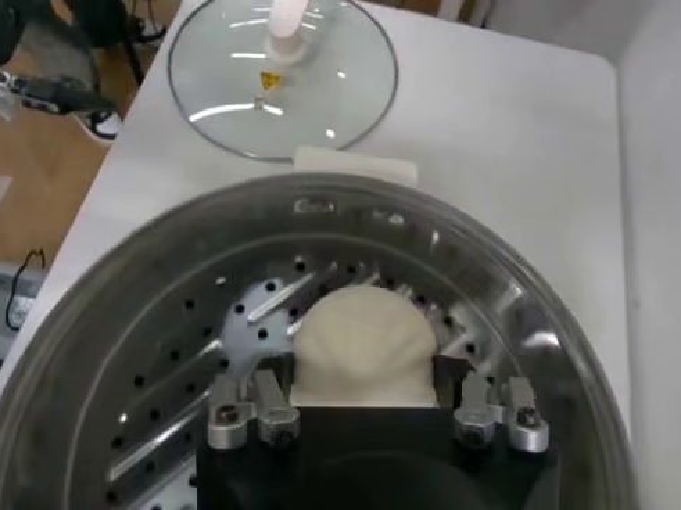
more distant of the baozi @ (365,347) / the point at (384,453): The baozi @ (365,347).
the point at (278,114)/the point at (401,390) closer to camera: The point at (401,390).
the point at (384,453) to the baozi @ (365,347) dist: 89mm.
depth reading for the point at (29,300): 1002mm.
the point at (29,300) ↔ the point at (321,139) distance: 840mm.
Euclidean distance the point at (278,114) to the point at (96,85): 1101mm.
